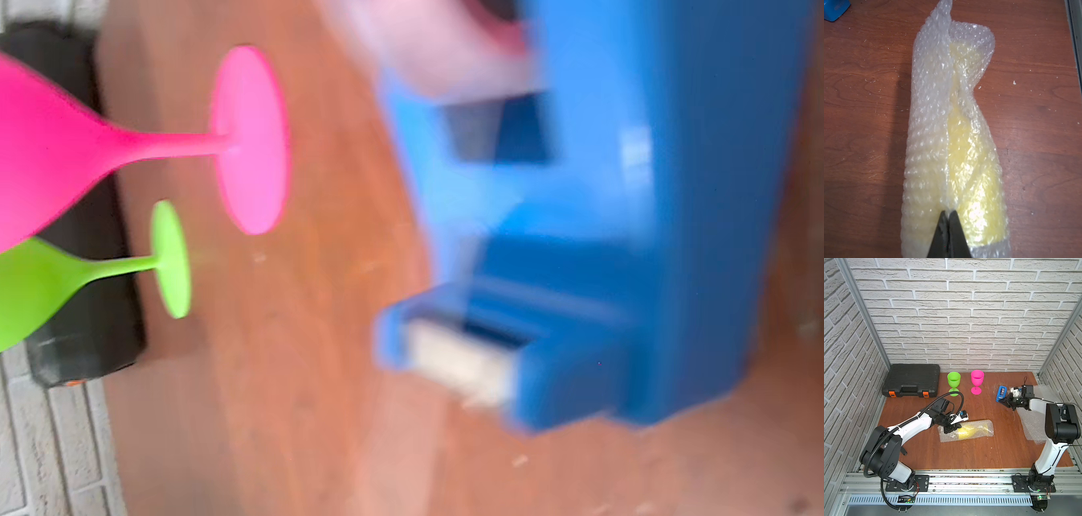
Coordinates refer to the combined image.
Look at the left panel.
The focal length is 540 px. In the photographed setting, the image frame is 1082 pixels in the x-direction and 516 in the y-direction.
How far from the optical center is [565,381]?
0.07m

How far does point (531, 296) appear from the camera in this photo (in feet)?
0.29

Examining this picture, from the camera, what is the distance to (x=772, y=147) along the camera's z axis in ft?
0.26

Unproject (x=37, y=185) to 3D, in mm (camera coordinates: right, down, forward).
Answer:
(-125, -22, 179)

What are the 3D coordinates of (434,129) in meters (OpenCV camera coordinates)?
(0.004, -0.021, 0.095)

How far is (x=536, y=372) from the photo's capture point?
0.237ft

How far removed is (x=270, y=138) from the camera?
0.22m

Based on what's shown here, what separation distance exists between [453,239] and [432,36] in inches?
1.65

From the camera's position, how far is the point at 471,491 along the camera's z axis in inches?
6.00

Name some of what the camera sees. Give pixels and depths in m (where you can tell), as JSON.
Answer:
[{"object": "dispenser", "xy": [612, 186], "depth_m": 0.072}, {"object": "clear tape strip", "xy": [400, 479]}]

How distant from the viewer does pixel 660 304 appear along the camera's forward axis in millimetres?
75

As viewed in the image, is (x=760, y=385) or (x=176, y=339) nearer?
(x=760, y=385)

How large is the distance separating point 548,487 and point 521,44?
99 mm

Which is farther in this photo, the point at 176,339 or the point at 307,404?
the point at 176,339

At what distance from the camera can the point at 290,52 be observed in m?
0.20

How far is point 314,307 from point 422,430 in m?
0.07

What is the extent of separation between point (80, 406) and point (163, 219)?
0.54 meters

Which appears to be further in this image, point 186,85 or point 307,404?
point 186,85
